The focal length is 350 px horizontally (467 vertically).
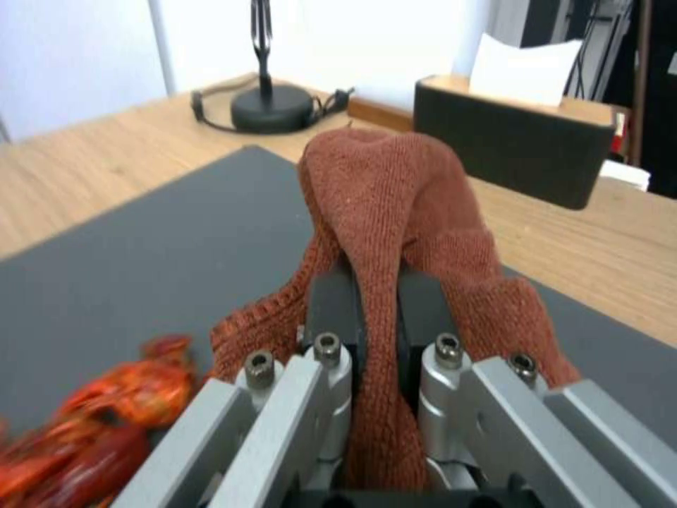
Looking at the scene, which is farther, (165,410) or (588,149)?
(588,149)

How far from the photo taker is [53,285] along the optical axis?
32.1 cm

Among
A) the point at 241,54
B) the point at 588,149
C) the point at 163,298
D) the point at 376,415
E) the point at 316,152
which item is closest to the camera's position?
the point at 376,415

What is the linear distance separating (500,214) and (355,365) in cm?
37.1

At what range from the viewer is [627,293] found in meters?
0.318

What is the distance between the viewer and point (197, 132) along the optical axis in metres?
0.577

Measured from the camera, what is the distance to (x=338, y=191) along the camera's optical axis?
0.439 feet

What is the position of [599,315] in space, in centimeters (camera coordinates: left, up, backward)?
(-22.8, -3.8, -29.8)

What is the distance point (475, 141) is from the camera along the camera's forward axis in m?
0.457

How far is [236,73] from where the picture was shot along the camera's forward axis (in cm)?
88.1

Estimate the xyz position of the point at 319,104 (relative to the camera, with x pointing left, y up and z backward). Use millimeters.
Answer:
(32, 200, -601)

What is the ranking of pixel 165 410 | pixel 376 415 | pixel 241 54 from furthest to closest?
pixel 241 54
pixel 165 410
pixel 376 415

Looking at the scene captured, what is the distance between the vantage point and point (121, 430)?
0.200m

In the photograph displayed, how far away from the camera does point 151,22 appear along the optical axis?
96.9 cm

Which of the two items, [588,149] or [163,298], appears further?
[588,149]

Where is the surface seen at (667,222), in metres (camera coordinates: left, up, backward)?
(-0.389, 0.031, -0.404)

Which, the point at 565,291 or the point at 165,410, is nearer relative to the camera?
the point at 165,410

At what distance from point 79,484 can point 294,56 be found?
0.696 m

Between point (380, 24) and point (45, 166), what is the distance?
536 mm

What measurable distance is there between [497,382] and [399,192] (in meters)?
0.067

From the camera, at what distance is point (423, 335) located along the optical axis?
3.75 inches

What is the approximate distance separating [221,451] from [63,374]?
0.853 ft

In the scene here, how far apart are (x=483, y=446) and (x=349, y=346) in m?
0.037
